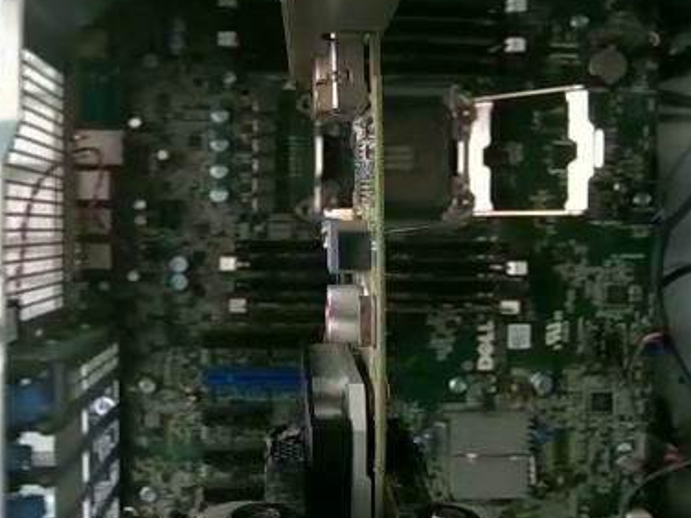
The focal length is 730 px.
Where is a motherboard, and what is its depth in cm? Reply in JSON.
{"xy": [517, 122], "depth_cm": 38.5}
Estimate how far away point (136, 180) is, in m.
0.377
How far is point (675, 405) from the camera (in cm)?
40.0
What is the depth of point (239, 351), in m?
0.382
